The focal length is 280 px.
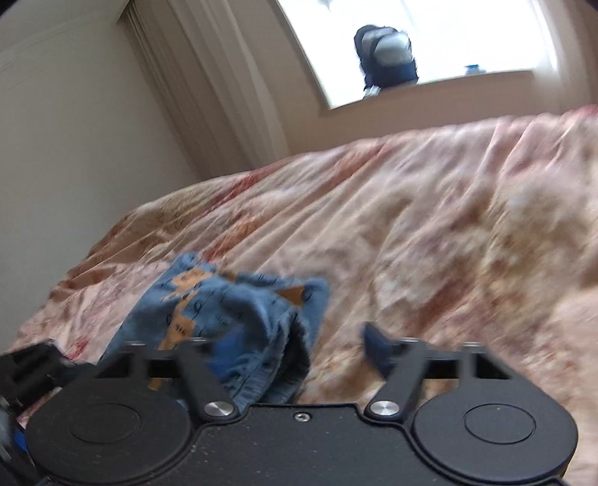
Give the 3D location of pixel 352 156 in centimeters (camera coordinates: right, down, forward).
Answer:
(8.2, -13.4, 41.5)

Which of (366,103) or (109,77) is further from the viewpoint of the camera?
(109,77)

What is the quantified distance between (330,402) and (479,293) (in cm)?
11.1

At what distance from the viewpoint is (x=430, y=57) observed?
5.042ft

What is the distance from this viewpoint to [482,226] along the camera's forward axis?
18.6 cm

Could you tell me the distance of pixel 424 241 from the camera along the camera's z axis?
211mm

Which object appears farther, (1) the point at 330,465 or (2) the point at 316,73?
(2) the point at 316,73

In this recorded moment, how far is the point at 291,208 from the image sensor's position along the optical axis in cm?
37.6

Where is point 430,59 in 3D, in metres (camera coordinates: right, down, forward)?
(0.925, -1.323, 1.542)

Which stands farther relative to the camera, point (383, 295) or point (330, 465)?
point (383, 295)

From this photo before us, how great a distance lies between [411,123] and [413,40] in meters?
0.825

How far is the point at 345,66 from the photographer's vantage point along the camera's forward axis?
5.575 ft

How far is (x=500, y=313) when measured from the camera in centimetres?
13.0

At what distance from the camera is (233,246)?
1.242 ft

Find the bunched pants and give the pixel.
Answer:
(239, 320)

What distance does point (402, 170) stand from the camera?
1.010ft

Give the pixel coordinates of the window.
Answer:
(432, 40)

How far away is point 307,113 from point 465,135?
154.6 centimetres

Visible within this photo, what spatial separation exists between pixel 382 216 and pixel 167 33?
2.387 m
